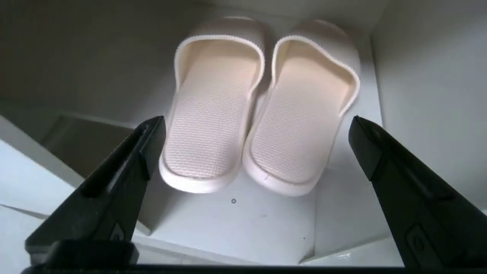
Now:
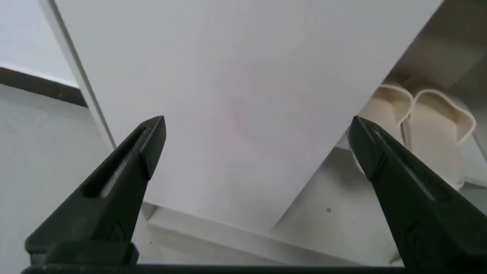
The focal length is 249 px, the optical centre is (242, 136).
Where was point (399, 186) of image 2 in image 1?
on the gripper
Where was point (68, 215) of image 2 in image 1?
on the gripper
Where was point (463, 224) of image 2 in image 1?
on the gripper
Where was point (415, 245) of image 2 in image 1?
on the gripper
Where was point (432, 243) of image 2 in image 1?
on the gripper
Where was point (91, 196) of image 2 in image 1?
on the gripper
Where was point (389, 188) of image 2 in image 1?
on the gripper
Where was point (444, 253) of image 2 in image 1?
on the gripper
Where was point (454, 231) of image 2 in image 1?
on the gripper
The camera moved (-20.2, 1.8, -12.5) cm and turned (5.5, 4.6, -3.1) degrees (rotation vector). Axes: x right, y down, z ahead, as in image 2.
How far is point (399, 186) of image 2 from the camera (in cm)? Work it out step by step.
In image 1: it moves with the camera, so can't triangulate
Estimated depth ≈ 8.7 cm
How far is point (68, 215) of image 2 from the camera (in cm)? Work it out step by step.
In image 1: it moves with the camera, so can't triangulate
Estimated depth ≈ 6.9 cm
